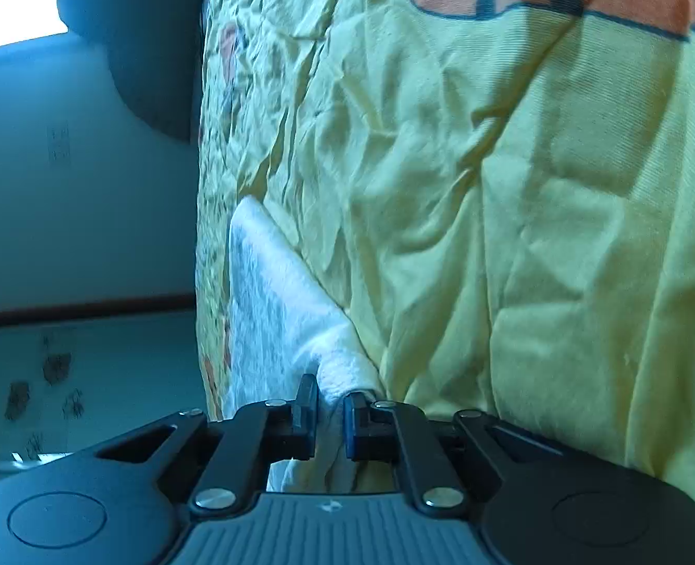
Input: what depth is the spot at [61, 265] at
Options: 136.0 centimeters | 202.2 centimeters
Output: 136.0 centimeters
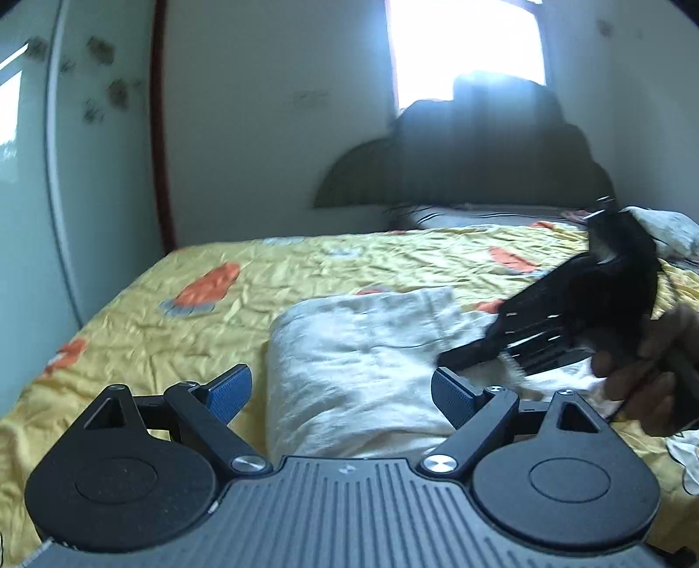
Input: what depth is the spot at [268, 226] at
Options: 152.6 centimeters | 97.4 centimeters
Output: 152.6 centimeters
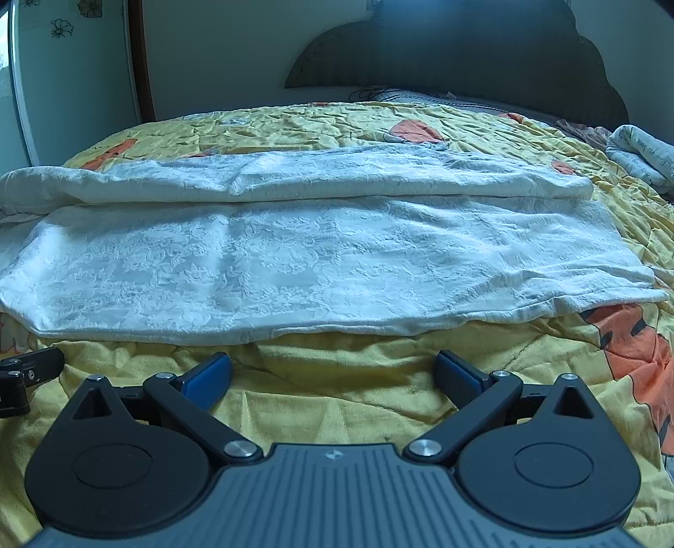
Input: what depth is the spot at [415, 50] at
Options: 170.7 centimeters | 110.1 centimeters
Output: 110.1 centimeters
